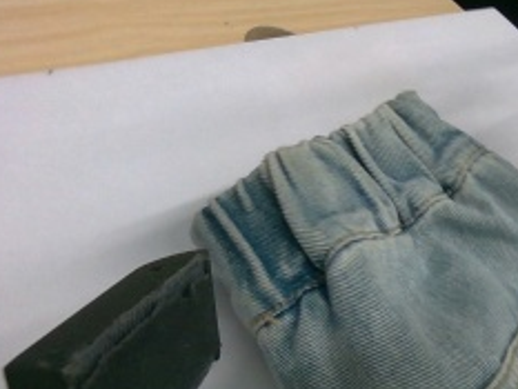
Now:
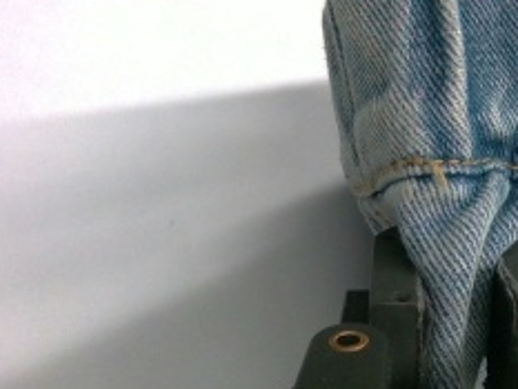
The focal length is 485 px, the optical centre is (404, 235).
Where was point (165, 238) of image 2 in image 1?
hidden
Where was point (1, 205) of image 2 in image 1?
[83, 279]
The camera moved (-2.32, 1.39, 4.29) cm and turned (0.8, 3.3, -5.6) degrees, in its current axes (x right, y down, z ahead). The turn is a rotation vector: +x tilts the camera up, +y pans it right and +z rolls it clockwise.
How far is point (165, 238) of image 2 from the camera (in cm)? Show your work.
Match in image 1: hidden, so can't triangulate
Depth ≈ 14.2 cm
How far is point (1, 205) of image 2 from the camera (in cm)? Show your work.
Match in image 1: (83, 279)
Lens distortion: too large to triangulate
Depth ≈ 12.4 cm
